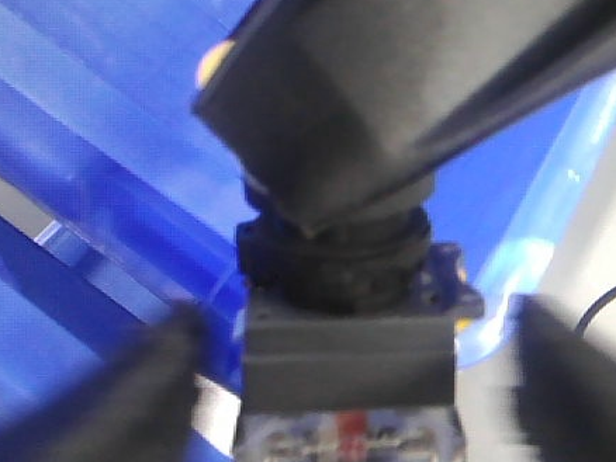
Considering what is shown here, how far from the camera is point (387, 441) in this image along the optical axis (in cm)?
11.1

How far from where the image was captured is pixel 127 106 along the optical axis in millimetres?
180

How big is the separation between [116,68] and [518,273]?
258 millimetres

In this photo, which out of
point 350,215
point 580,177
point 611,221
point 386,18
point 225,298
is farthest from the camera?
point 611,221

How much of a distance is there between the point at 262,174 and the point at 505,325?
0.110 metres

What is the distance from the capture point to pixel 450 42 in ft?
0.248

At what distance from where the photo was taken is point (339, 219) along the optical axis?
0.315ft

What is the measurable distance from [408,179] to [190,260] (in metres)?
0.144

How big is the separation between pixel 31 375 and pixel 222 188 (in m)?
0.060

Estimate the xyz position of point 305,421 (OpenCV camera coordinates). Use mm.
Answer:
(0, 30, 110)

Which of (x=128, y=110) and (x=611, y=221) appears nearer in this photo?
(x=128, y=110)

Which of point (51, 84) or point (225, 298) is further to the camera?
point (225, 298)

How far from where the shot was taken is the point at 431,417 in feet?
0.362

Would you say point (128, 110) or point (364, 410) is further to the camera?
point (128, 110)

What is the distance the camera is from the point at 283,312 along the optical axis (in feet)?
0.351

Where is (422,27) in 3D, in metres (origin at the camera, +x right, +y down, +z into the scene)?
(0.013, -0.023, 0.075)

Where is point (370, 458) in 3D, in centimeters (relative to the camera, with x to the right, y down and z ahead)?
(1.0, 3.6, 11.2)

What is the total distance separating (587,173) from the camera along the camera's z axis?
209 mm

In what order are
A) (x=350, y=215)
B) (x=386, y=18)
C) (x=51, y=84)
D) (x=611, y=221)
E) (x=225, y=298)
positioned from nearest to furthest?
(x=386, y=18), (x=350, y=215), (x=51, y=84), (x=225, y=298), (x=611, y=221)

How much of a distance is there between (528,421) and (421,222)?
0.035 metres

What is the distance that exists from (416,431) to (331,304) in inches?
1.01

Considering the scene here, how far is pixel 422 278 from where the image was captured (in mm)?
109

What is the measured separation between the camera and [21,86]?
17.6 cm
